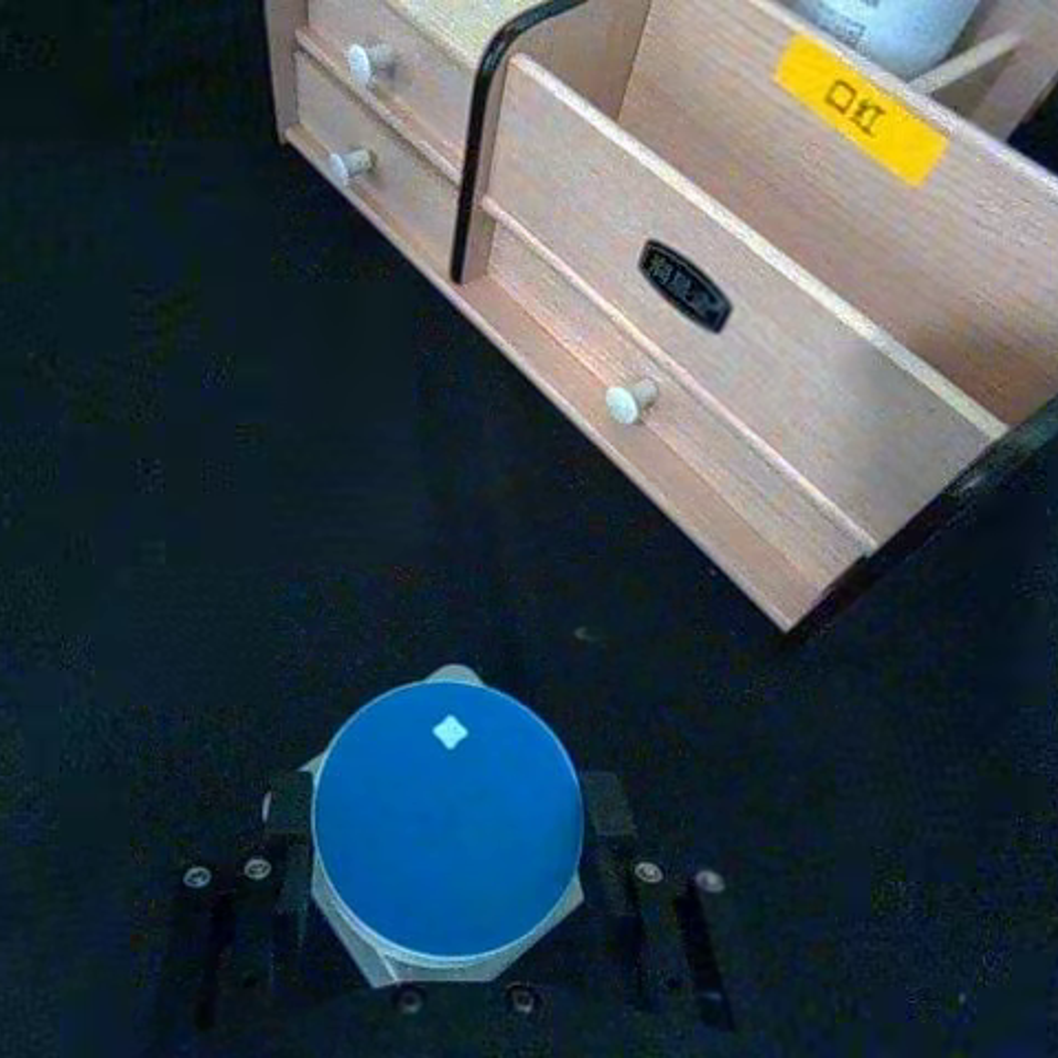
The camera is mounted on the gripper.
<question>farther from camera: the white bottle at 904,34 or the blue lid at 448,810?</question>
<answer>white bottle</answer>
<question>How much jaw opening does the blue lid at 448,810 require in cm? Just the number.</question>
<answer>4.7</answer>
<question>If you measured straight from the white bottle at 904,34 to the blue lid at 448,810 with a ruler, what would you get in cm? Just the number.</question>
<answer>22.7</answer>
